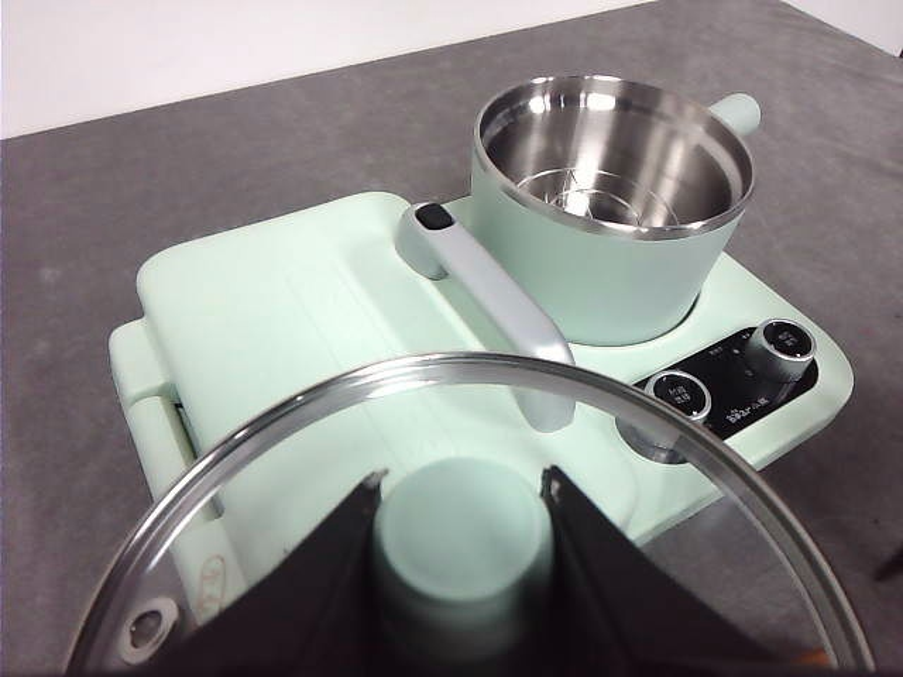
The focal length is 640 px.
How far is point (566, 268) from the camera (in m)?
0.34
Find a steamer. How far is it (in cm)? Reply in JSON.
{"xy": [566, 284], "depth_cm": 34.3}
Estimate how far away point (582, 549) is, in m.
0.09
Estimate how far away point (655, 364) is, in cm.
36.5
